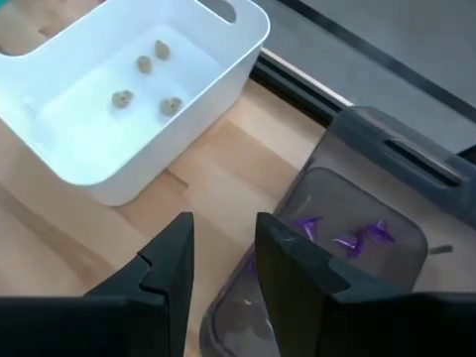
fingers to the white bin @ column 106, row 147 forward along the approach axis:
0.179 m
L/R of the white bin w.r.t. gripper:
left
